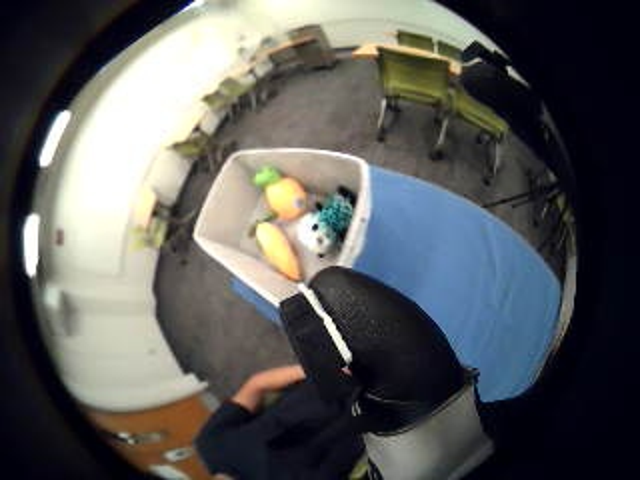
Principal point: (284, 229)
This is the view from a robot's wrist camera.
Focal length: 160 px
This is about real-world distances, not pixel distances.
Tell me the distance between the spot at pixel (321, 133) and the spot at pixel (211, 305). Roughly is fine.

About 2.2 m

Which is farther out, the spot at pixel (321, 133) or the spot at pixel (285, 91)?

The spot at pixel (285, 91)

Between the spot at pixel (211, 305) and the spot at pixel (425, 205), what's closest to the camera?

The spot at pixel (425, 205)

Can you estimate how far the spot at pixel (303, 191) is from the spot at pixel (413, 209)? Roughly is fine.

About 0.3 m

